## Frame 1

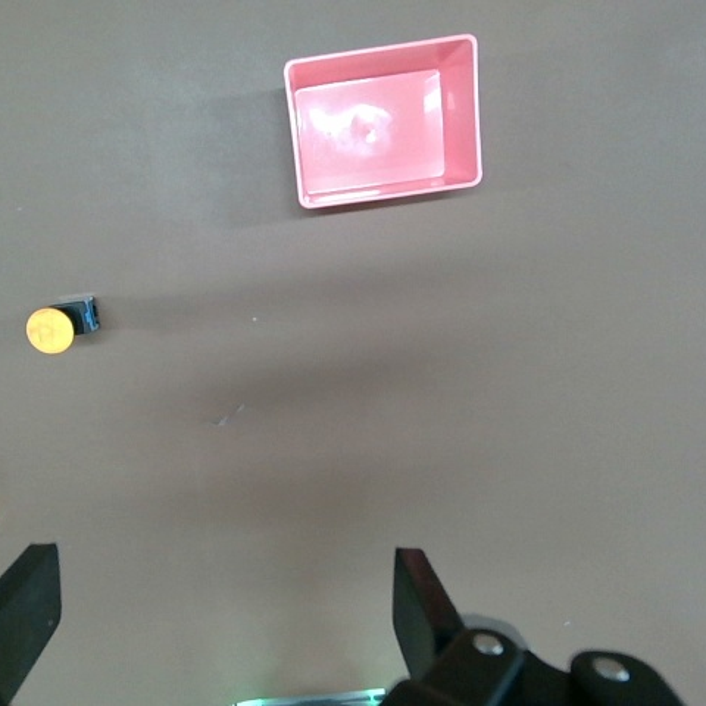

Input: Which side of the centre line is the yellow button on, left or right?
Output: Left
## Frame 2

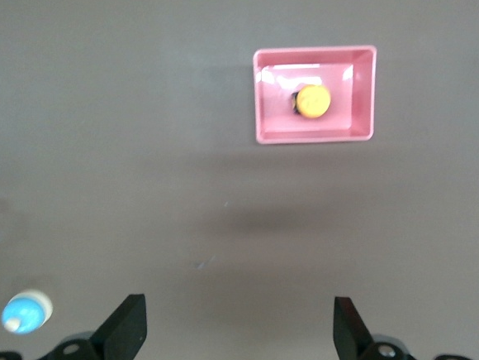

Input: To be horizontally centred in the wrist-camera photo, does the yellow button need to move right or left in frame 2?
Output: Left
